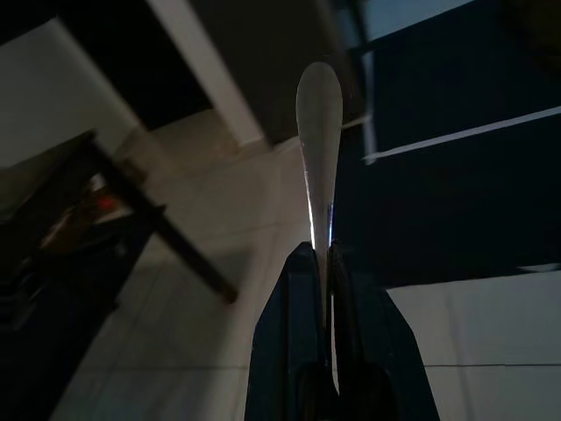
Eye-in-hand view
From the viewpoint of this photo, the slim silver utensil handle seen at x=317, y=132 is 4 inches away.
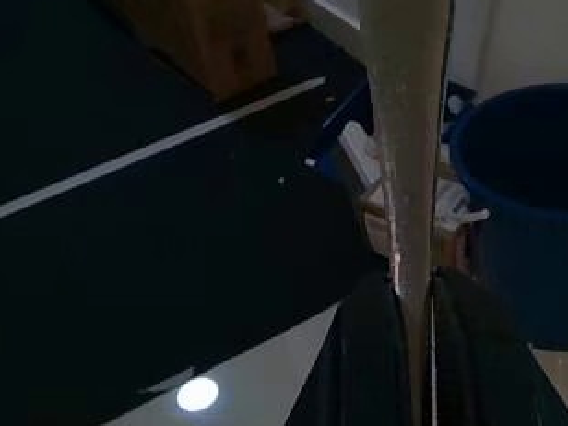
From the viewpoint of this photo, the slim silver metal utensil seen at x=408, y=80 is 4 inches away.
